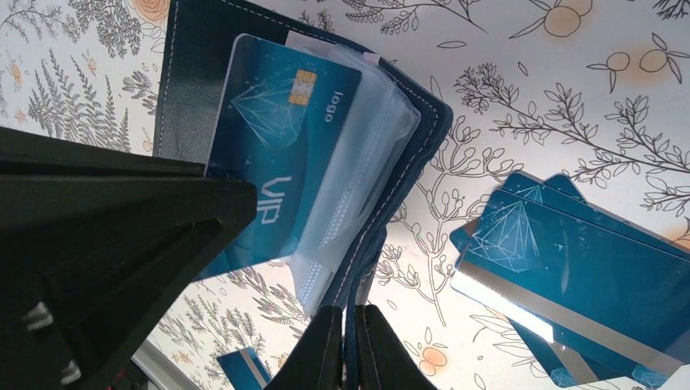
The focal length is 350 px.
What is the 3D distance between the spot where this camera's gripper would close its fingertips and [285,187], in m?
0.06

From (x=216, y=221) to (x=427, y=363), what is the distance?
0.14m

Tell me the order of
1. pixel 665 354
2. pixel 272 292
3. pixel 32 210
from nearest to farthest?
pixel 32 210 → pixel 665 354 → pixel 272 292

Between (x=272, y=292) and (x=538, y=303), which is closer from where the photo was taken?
(x=538, y=303)

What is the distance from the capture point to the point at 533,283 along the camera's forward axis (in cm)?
14.7

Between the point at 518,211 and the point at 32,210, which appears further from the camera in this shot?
the point at 518,211

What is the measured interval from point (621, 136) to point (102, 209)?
0.15 metres

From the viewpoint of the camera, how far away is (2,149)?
2.86 inches

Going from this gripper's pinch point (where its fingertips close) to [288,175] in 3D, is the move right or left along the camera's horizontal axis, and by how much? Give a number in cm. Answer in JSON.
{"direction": "left", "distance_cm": 2.3}

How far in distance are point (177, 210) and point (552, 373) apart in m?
0.17

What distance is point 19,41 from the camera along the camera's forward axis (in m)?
0.29

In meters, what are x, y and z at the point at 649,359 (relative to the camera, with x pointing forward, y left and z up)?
(0.134, -0.118, -0.063)

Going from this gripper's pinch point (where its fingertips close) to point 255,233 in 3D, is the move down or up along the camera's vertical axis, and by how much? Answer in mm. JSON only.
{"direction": "up", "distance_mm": 21}

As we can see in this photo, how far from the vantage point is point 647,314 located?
0.13 meters

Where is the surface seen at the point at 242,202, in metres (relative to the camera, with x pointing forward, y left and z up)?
(0.110, 0.033, -0.001)

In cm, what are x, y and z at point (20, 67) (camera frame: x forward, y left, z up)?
(30.3, 28.5, 11.5)

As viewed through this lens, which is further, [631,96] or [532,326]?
[532,326]

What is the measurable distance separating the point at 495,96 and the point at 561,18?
0.03m

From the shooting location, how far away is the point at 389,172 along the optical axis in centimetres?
12.7

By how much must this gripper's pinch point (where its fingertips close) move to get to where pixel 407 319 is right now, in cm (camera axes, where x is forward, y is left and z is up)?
(9.1, -3.0, -3.1)

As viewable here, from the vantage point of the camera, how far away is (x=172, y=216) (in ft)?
0.29

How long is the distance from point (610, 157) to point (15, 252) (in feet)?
0.54

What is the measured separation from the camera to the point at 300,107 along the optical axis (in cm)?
11.6

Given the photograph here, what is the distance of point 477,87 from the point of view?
0.14m

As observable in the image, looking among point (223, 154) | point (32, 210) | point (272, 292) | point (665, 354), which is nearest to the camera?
point (32, 210)

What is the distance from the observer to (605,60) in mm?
115
